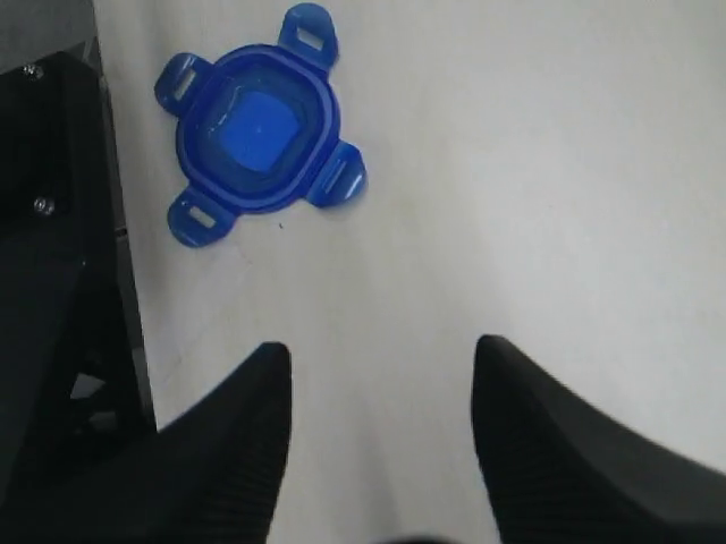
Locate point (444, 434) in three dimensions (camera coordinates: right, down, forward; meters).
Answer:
(0.034, 0.077, 0.235)

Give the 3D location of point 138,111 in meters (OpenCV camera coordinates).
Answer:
(-0.124, -0.077, 0.312)

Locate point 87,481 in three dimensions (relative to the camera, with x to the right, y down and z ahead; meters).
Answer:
(-0.032, 0.027, 0.065)

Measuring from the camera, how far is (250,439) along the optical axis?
87 millimetres

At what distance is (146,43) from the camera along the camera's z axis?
320 millimetres

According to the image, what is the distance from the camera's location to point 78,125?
0.918ft

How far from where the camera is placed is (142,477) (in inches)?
2.58

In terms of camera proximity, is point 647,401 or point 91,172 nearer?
point 647,401

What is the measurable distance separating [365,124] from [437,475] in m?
0.164

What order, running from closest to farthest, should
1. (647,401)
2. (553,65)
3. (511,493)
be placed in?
(511,493)
(647,401)
(553,65)

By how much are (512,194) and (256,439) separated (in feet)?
0.616

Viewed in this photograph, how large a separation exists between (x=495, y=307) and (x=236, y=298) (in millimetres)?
122

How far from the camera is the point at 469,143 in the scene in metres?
0.260

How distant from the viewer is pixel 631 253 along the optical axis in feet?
0.763

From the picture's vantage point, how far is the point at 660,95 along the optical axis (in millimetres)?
243

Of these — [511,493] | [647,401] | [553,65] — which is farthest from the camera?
[553,65]

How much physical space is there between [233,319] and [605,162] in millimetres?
184

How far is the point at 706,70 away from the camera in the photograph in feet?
0.790

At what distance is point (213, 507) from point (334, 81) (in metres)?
0.246

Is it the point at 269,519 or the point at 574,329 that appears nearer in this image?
the point at 269,519

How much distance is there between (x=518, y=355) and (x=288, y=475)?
0.570ft

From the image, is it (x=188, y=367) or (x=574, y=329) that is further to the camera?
(x=188, y=367)

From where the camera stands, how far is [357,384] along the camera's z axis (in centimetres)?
24.8
